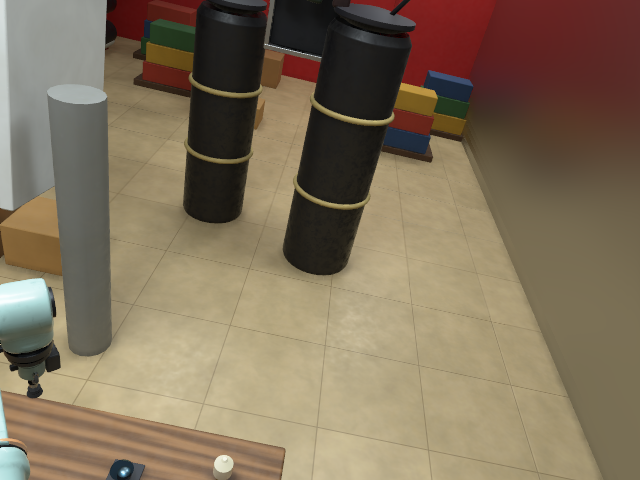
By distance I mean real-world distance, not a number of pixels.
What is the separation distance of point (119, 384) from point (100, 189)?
1.038 m

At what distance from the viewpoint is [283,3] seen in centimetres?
305.9

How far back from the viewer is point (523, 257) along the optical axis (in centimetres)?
426.7

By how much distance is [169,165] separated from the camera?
463.8 centimetres

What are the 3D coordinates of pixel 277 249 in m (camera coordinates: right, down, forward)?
(-0.326, 0.073, 3.889)

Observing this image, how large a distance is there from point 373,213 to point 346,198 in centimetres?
135.2

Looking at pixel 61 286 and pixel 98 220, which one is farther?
pixel 61 286

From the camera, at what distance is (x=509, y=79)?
5559 mm

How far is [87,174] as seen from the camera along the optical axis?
6.994ft

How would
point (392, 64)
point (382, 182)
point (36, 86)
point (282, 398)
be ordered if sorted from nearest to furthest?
point (36, 86) → point (282, 398) → point (392, 64) → point (382, 182)

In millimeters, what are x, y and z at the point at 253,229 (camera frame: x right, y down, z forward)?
(-532, -84, 4050)

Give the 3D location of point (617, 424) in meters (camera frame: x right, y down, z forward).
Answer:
(1.597, 0.991, 2.720)

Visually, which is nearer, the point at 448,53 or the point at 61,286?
the point at 61,286

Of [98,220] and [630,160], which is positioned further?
[630,160]

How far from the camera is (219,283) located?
3417 mm

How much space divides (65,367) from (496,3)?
6.647m

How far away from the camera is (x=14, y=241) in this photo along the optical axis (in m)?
3.038

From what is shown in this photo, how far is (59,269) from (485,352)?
9.160ft

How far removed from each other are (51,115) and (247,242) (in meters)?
2.014

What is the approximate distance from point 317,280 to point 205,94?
1.510 m

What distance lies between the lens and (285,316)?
3283 mm

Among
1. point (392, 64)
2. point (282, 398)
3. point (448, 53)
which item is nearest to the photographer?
point (282, 398)

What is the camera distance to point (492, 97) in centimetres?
600.0
